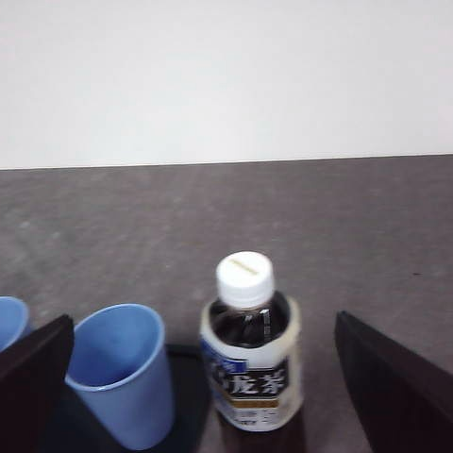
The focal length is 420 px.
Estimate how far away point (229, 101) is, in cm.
71.4
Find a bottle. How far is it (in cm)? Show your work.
Location: (251, 326)
Opposite edges: (201, 343), (297, 340)
Size in the image = √((297 − 201)² + (343 − 340)²) = 96 px
Physical size ≈ 5.5 cm
Depth = focal length × physical size / size in the image = 420 × 5.5 / 96 = 24.1 cm
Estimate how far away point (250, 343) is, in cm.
23.4
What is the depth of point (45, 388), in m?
0.105
